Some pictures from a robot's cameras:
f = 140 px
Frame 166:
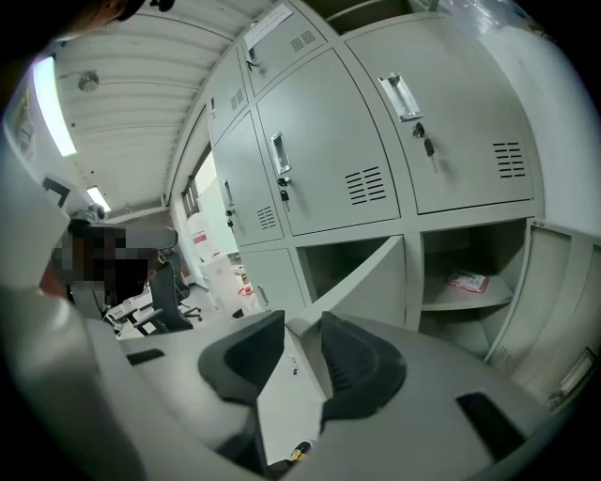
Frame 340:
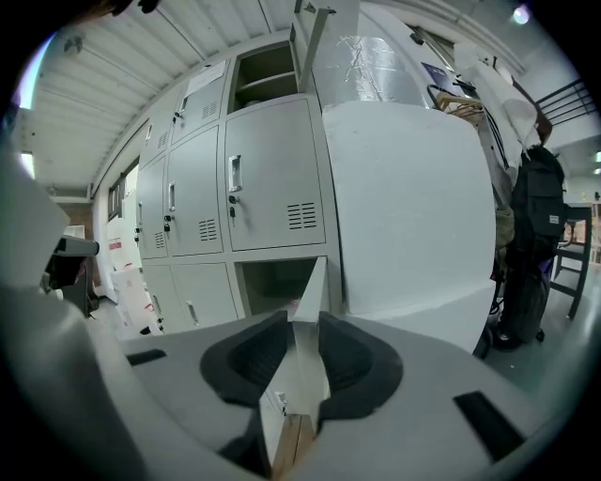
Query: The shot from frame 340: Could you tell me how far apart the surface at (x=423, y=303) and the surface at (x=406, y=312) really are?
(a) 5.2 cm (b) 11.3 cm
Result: (a) 5.2 cm
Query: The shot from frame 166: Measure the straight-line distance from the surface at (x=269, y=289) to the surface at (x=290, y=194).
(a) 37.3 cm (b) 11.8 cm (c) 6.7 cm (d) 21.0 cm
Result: (a) 37.3 cm
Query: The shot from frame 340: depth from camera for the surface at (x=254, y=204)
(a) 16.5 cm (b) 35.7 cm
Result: (b) 35.7 cm
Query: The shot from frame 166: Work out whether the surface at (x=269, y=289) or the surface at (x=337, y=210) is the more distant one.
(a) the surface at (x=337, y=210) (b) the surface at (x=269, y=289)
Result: (b) the surface at (x=269, y=289)
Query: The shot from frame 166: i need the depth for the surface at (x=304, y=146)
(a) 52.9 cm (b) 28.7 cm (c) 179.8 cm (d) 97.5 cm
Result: (b) 28.7 cm
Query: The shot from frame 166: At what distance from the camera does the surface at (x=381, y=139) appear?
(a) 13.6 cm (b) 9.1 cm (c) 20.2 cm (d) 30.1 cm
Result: (c) 20.2 cm
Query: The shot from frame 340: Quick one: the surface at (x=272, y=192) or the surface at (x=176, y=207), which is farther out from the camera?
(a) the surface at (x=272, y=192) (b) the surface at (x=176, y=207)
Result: (b) the surface at (x=176, y=207)
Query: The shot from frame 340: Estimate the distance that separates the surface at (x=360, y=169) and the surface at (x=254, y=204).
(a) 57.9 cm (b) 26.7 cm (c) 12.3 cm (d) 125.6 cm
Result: (b) 26.7 cm
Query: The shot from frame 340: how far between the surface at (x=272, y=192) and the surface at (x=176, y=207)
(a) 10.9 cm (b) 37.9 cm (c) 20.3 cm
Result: (b) 37.9 cm
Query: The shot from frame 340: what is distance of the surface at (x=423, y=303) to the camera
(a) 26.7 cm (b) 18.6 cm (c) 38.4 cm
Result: (a) 26.7 cm
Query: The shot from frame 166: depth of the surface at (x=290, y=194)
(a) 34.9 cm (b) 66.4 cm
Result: (a) 34.9 cm
